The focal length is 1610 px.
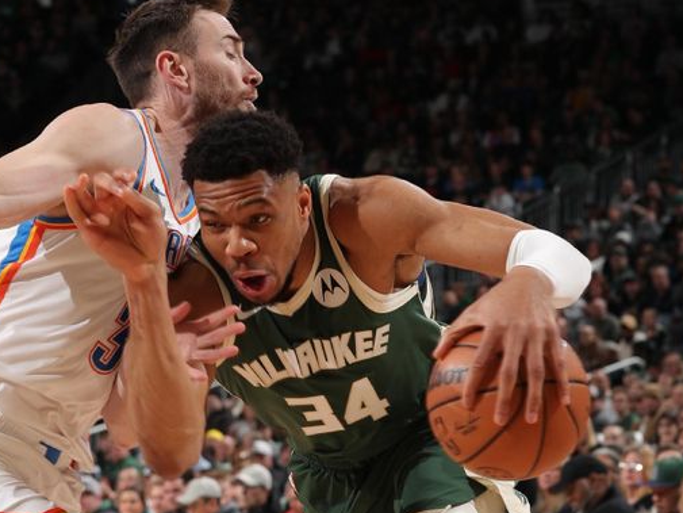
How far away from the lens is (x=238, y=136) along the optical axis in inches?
158

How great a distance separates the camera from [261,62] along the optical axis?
2232 centimetres

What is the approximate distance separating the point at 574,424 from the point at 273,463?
829cm

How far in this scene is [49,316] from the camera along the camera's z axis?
3.97 metres

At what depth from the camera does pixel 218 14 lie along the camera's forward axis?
4.73 metres

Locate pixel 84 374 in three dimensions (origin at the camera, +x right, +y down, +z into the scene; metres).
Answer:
(-0.64, 0.29, 4.05)

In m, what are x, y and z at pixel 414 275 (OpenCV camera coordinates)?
(0.19, 0.05, 4.24)

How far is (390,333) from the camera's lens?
14.0 feet

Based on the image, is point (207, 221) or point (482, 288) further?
point (482, 288)

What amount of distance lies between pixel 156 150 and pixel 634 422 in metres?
7.32

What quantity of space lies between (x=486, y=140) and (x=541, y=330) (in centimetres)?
1553

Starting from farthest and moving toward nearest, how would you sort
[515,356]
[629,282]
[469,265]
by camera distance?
1. [629,282]
2. [469,265]
3. [515,356]

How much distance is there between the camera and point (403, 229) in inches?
157

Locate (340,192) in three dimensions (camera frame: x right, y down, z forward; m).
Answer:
(0.00, -0.17, 4.19)

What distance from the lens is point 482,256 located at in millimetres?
3693

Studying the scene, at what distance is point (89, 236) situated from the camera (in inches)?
142

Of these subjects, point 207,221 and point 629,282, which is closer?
point 207,221

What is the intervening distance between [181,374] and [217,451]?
27.4 ft

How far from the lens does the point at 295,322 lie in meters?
4.24

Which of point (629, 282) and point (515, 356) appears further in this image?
point (629, 282)

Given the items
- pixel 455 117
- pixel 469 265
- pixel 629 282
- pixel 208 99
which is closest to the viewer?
pixel 469 265

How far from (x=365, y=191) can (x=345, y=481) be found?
0.91 m

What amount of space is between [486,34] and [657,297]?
7785 millimetres
